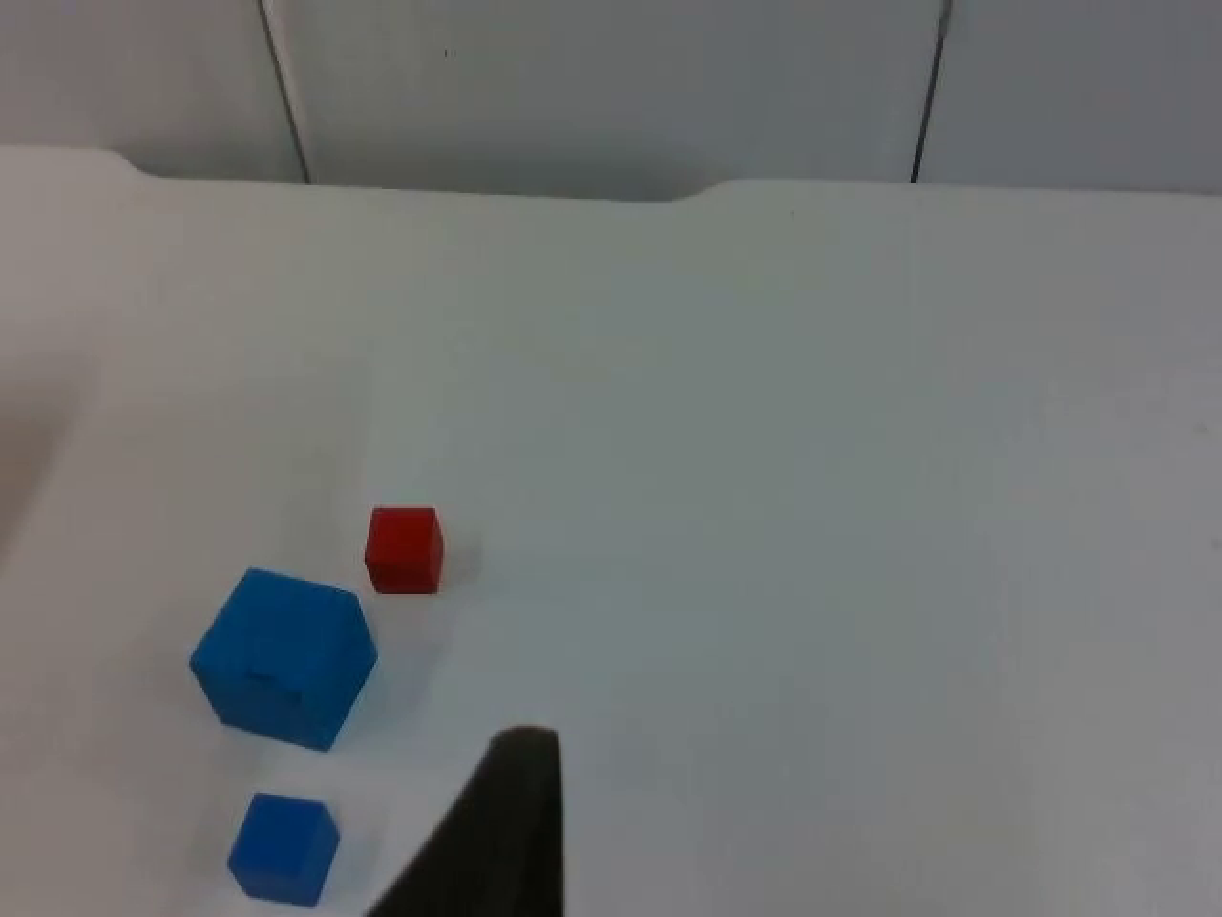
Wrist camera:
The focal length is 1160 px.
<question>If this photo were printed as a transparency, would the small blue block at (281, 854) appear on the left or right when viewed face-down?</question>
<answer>Right.</answer>
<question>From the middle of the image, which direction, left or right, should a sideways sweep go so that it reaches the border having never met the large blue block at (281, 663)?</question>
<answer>Right.</answer>
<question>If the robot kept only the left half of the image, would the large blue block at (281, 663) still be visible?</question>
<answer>Yes.</answer>
